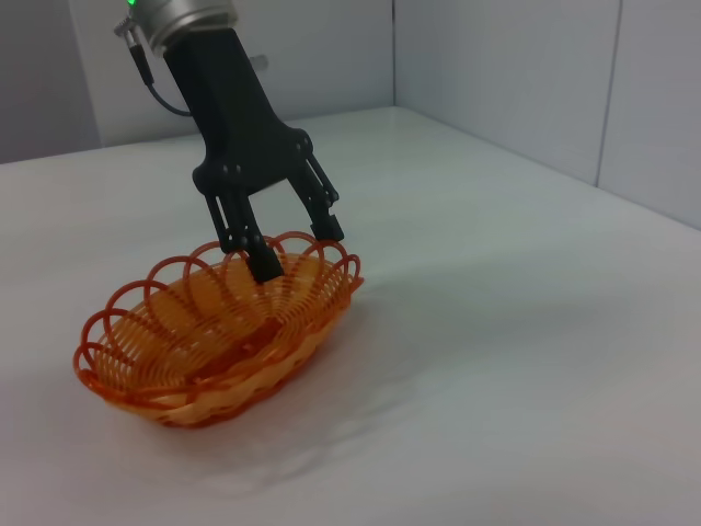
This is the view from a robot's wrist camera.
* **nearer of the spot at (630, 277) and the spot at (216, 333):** The spot at (216, 333).
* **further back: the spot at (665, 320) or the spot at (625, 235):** The spot at (625, 235).
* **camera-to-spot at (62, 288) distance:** 0.481 m.
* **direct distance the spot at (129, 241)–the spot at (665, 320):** 0.405 m.
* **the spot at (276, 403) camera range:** 0.352 m.
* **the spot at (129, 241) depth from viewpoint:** 0.551 m.
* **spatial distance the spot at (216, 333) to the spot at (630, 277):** 0.280 m.
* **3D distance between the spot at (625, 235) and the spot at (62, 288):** 0.424 m.
